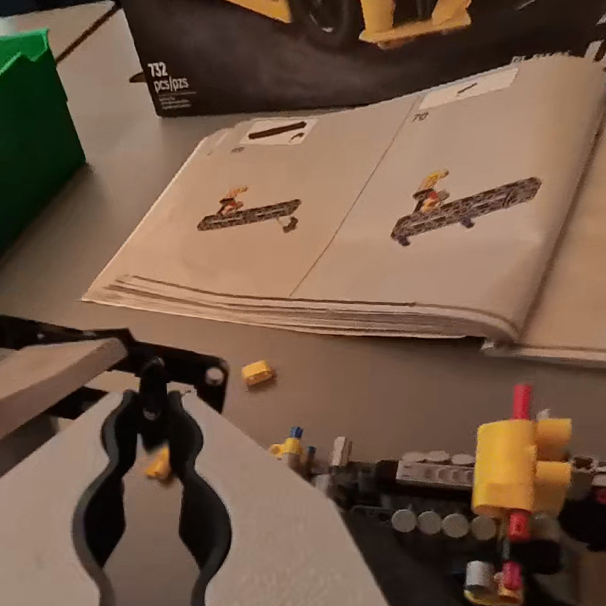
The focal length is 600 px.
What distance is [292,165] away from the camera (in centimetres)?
46.5

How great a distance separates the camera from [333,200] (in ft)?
1.370

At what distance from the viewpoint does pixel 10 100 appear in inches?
18.39

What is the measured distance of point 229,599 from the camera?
7.3cm

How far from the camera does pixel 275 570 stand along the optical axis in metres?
0.079

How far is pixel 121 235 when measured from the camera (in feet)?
1.499

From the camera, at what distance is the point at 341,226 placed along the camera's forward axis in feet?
1.296

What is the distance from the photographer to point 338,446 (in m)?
0.264
